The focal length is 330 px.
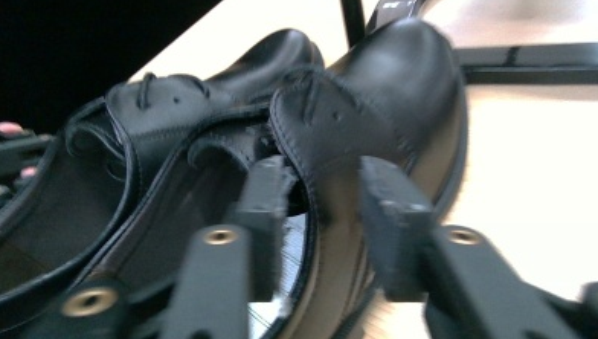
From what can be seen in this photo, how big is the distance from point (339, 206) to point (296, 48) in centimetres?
18.0

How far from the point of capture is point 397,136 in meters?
0.150

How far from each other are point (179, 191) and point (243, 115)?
0.045 metres

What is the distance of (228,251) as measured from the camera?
6.7 centimetres

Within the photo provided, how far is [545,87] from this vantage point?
0.210 metres

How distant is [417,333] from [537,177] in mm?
106

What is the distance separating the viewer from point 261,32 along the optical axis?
0.386 m

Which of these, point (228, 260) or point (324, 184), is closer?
point (228, 260)

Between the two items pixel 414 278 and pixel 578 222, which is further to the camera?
pixel 578 222

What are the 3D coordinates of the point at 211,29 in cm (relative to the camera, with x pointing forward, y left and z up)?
(43.7, 11.7, 18.6)

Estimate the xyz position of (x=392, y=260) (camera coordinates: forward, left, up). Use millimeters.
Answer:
(78, -22, -21)

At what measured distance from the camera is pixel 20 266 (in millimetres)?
158

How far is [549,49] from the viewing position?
21.4 cm

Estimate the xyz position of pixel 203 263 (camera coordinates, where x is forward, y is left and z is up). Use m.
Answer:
(0.064, 0.018, -0.018)

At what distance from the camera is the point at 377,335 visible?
0.150 m

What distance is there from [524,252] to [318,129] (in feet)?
0.403

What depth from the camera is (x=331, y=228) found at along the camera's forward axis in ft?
0.313

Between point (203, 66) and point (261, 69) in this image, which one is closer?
point (261, 69)

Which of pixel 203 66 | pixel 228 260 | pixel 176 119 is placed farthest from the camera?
pixel 203 66

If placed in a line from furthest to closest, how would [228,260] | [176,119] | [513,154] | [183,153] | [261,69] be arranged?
[261,69] → [513,154] → [176,119] → [183,153] → [228,260]

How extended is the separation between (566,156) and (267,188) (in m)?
0.180

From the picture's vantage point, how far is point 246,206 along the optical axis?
7.7 cm

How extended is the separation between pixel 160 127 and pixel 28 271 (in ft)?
0.326
